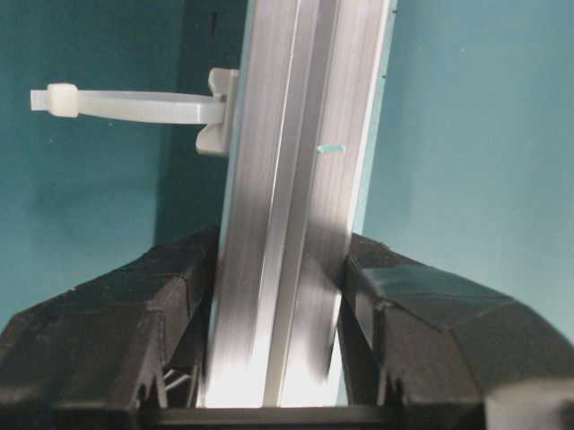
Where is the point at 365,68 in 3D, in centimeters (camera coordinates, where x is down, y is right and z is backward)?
(-2.9, 1.8, -11.7)

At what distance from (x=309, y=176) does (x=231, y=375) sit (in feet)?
0.156

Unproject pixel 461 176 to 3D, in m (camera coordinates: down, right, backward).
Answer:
(-0.011, 0.057, -0.176)

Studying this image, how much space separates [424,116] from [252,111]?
0.075 meters

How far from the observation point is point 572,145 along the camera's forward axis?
0.174 metres

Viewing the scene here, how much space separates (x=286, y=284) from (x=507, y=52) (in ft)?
0.332

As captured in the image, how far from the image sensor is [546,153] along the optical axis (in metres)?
0.175

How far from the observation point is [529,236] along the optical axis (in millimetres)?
181

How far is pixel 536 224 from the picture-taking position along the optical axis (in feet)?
0.591

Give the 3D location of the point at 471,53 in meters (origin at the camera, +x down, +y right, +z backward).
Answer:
(-0.047, 0.058, -0.168)

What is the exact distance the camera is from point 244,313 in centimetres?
12.3

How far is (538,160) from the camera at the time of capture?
17.5cm

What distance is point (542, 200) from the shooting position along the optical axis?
0.178 meters

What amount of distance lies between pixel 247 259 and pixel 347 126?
0.035 meters

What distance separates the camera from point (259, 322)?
0.409 ft

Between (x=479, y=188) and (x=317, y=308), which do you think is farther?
(x=479, y=188)

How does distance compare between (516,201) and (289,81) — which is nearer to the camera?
(289,81)

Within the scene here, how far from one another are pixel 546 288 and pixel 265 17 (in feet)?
0.433

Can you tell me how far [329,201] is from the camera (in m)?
0.121
